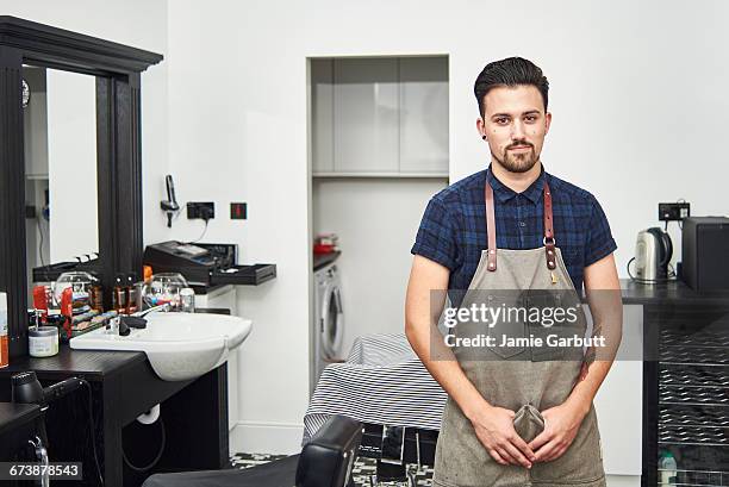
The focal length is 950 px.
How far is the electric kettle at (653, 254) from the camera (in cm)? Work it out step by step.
Edge pixels: (653, 227), (653, 281)
Physical span ≈ 24.6 cm
Span in the image = 281 - 227 = 54 px
Depth = focal length · physical span / span in the image = 950 · 24.6 / 54 = 432.8 cm
